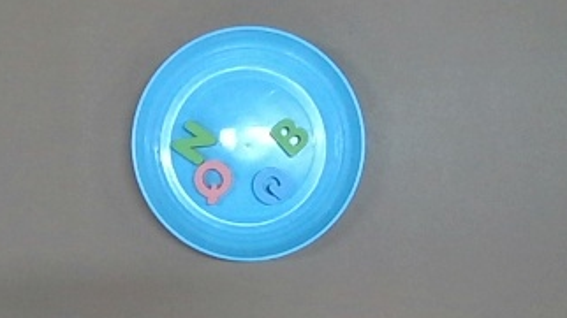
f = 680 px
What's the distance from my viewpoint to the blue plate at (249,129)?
Measured from the camera, the blue plate at (249,129) is 59.2 cm away.
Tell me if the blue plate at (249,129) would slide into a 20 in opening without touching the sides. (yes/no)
Yes.
